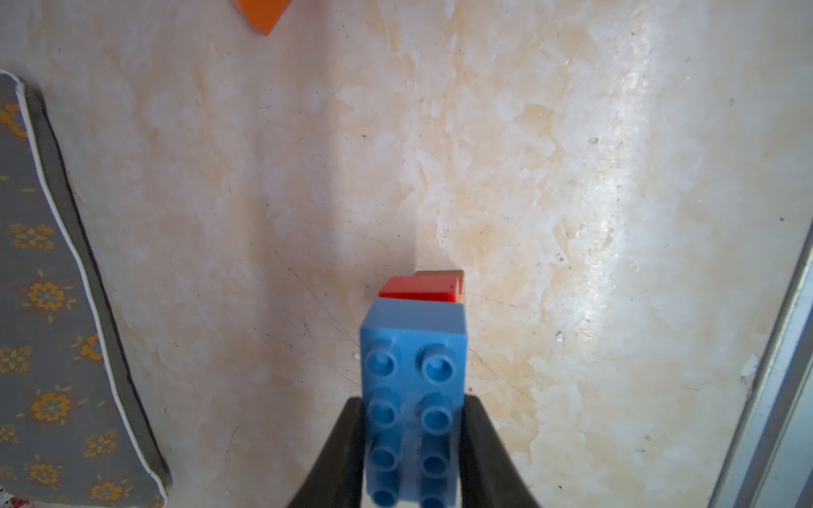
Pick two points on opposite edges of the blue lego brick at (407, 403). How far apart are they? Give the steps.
Physical size: about 2.8 cm
Edges: (364, 403), (463, 403)
Size in pixels = 463 - 364 = 99 px
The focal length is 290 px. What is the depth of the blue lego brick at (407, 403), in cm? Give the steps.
Depth = focal length * physical size / size in pixels = 290 * 2.8 / 99 = 8.2 cm
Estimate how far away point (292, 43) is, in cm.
17.6
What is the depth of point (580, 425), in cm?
19.4
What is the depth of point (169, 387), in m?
0.269
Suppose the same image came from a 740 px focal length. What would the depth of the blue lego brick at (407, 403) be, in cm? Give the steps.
Depth = focal length * physical size / size in pixels = 740 * 2.8 / 99 = 20.9 cm
